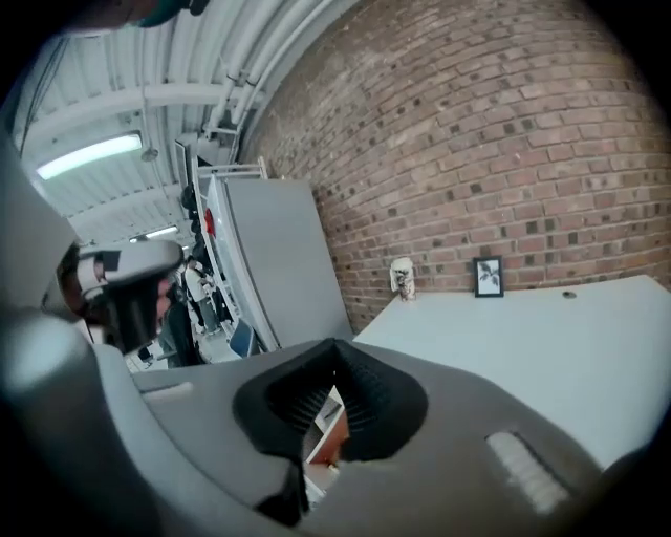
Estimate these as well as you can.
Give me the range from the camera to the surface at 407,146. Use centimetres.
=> 52
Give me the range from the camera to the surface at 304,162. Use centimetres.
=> 93
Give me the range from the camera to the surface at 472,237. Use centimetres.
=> 48
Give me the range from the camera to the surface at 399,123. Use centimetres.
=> 50
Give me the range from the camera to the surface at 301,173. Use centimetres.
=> 99
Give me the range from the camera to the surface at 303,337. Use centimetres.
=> 77
